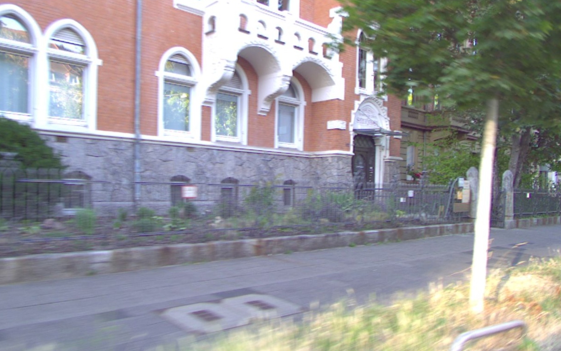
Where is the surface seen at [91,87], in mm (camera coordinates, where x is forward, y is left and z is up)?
(12060, 5122, 2303)

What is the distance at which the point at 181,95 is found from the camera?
577 inches

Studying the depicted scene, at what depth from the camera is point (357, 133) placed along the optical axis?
19.3 meters

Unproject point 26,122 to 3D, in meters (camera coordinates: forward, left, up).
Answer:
(10.74, 6.22, 1.25)

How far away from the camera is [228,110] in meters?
16.0

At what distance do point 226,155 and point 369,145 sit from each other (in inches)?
277

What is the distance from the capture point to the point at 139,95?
12966 mm

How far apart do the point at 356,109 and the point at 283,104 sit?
2.83 m

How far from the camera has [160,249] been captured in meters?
6.81

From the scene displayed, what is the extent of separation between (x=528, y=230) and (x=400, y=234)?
625cm

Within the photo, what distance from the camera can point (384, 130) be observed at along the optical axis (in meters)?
18.7

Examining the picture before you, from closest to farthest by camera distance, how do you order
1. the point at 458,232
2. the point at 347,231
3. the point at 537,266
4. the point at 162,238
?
1. the point at 162,238
2. the point at 537,266
3. the point at 347,231
4. the point at 458,232

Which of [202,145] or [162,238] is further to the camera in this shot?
[202,145]

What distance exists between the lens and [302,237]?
9.10 metres

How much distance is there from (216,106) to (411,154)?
12502 millimetres

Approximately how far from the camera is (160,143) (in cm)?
1354

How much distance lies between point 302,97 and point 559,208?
40.2 ft

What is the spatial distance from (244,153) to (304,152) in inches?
120

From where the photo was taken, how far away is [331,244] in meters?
9.78

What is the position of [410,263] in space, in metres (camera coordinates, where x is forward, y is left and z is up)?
(8.38, -2.27, -1.51)

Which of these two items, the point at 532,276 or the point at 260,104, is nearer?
the point at 532,276

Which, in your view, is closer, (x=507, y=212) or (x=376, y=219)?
(x=376, y=219)

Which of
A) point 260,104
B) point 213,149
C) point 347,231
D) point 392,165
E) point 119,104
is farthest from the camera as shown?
point 392,165
